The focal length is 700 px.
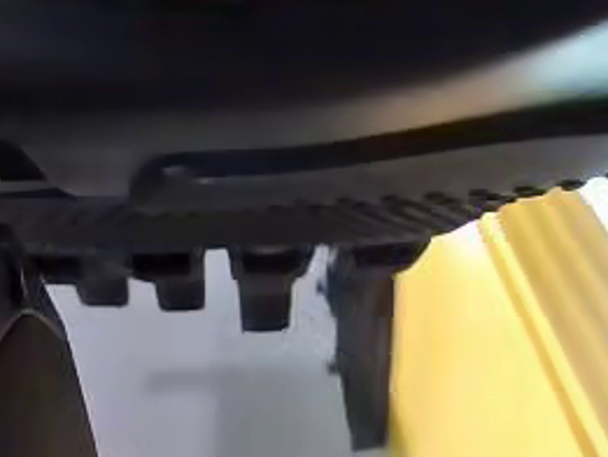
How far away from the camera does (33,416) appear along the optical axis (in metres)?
0.061

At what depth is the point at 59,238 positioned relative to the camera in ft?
0.261

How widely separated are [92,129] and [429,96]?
0.085 feet

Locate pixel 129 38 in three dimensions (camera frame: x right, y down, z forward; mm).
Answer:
(-12, -13, 52)

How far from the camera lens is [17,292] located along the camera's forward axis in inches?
2.53

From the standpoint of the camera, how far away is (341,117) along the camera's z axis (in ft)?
0.194

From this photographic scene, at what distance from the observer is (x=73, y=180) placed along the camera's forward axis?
64mm

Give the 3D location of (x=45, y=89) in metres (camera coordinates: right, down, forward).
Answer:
(-0.019, -0.010, 0.052)

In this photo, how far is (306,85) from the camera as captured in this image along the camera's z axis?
0.056 meters

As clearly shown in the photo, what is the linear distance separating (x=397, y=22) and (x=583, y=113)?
0.020m

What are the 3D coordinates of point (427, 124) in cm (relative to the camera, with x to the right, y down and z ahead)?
(0.9, -0.8, 6.2)

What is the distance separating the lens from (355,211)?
0.254ft

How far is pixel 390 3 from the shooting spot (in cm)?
5.5

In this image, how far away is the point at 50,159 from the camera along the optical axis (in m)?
0.061

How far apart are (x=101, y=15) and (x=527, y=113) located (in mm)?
35
